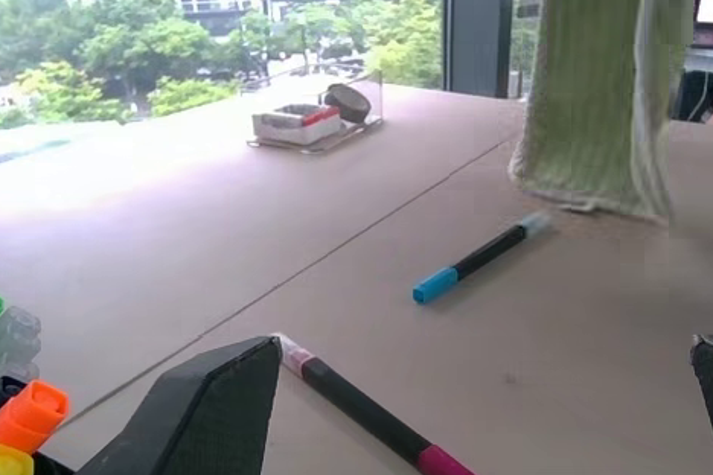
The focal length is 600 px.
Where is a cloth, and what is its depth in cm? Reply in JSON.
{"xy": [585, 156], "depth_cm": 41.2}
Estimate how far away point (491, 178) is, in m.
0.51
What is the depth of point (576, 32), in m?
0.37
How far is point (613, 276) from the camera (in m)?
0.36
